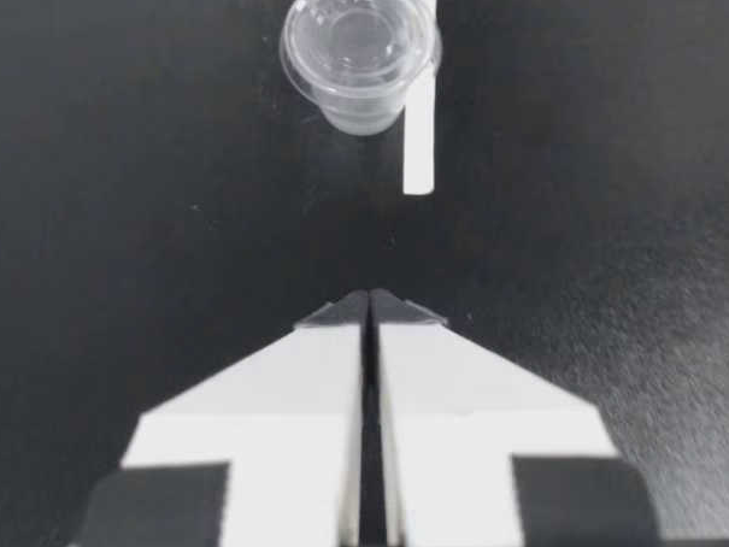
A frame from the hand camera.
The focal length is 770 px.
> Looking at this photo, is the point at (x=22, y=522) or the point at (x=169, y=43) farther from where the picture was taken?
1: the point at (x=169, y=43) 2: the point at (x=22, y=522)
1
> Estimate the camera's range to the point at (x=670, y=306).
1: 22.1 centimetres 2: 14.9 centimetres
1
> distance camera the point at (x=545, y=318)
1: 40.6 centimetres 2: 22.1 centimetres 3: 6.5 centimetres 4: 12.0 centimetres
2
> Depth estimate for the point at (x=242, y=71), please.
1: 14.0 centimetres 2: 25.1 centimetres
2
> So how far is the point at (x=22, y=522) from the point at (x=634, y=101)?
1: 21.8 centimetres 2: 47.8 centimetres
1
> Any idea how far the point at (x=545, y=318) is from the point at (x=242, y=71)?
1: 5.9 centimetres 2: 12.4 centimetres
2
